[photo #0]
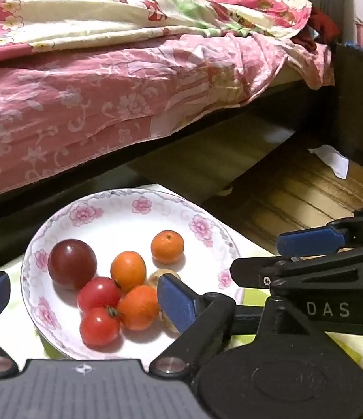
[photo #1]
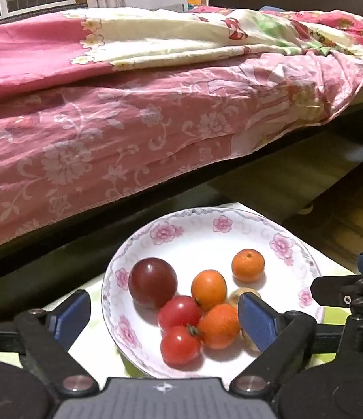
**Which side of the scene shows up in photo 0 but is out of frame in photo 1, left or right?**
right

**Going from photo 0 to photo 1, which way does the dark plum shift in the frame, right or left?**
right

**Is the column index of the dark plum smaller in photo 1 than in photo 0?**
no

